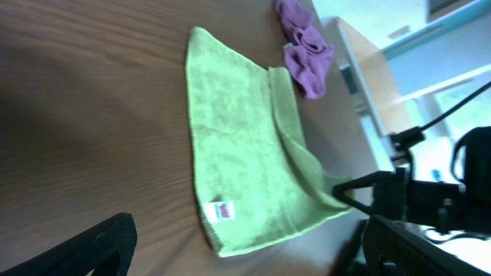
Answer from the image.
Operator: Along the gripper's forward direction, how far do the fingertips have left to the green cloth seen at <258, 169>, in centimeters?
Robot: Approximately 23.9 centimeters.
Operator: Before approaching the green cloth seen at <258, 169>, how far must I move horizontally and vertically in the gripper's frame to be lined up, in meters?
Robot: Shift 0.017 meters to the right and 0.131 meters down.
